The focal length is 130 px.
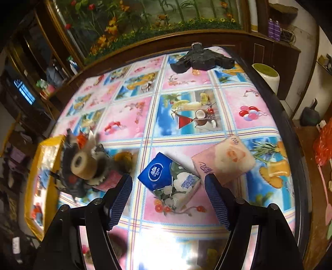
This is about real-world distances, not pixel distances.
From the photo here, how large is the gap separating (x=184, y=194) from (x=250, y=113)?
7.61 inches

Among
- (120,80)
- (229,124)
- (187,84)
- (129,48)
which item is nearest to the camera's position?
(229,124)

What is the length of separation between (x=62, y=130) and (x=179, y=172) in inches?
19.02

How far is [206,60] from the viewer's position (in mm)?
302

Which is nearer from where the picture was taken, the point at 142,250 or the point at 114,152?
the point at 142,250

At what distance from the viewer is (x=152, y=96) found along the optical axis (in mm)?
309

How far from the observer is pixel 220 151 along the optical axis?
16.4 cm

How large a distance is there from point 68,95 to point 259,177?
6.315 ft

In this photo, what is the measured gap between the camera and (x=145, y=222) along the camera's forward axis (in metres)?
0.16

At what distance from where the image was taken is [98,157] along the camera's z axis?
17.3 cm

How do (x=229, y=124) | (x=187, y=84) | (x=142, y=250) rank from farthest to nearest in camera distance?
1. (x=187, y=84)
2. (x=229, y=124)
3. (x=142, y=250)

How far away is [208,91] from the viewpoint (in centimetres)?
26.9

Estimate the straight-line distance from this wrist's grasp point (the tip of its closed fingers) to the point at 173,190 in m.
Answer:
0.04

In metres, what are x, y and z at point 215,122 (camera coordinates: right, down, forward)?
(0.086, -0.035, 0.220)

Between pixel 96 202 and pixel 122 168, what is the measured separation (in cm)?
15.4

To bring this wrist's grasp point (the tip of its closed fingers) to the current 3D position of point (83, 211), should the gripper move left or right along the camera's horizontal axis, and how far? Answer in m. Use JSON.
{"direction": "left", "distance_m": 0.057}

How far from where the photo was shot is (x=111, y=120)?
303mm

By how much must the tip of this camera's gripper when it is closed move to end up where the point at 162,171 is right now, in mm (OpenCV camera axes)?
(-7, 2, 43)

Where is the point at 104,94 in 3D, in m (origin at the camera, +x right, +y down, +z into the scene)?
(-0.232, -0.175, 0.404)

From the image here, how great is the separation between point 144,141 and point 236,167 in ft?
0.55

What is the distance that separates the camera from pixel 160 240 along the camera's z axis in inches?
5.58

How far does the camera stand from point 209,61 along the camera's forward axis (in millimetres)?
304

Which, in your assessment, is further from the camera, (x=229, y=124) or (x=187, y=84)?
(x=187, y=84)

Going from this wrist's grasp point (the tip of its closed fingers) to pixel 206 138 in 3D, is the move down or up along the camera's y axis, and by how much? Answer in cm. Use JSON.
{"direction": "up", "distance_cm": 4.3}

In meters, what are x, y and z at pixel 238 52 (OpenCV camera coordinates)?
(0.654, -0.836, 0.829)

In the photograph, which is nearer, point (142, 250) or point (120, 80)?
point (142, 250)

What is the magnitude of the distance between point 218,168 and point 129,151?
0.526 ft
